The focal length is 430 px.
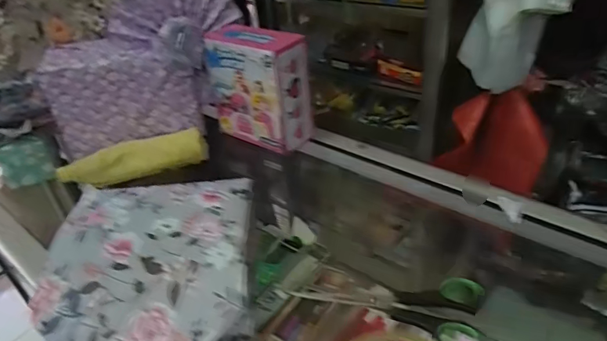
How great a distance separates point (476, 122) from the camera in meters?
1.089

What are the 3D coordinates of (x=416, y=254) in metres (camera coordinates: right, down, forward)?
(0.418, 0.313, 1.605)

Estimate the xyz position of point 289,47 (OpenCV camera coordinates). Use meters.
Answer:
(-0.016, -0.143, 0.505)

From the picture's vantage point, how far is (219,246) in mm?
332

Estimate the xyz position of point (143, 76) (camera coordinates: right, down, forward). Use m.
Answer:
(-0.212, -0.124, 0.574)

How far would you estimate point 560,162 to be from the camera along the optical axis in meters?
1.196

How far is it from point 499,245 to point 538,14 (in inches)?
26.70

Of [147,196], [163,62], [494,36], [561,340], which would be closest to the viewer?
[147,196]

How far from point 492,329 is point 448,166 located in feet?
2.183

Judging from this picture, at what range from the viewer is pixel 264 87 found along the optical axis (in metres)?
0.530

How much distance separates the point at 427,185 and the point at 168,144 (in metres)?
0.324

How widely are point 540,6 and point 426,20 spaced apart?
0.867 feet

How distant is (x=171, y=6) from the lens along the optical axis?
0.554 metres

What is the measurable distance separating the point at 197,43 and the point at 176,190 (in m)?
0.246

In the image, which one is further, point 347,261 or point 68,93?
point 347,261

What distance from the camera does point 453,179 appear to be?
49.7 cm

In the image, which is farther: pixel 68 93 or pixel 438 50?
pixel 438 50

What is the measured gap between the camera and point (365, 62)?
4.217ft

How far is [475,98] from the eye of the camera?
108.6cm

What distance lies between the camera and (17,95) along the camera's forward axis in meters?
0.539

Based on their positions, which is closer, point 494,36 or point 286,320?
point 286,320

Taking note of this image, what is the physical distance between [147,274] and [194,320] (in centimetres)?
5.4

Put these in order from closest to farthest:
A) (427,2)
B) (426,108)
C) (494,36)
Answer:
(494,36)
(427,2)
(426,108)
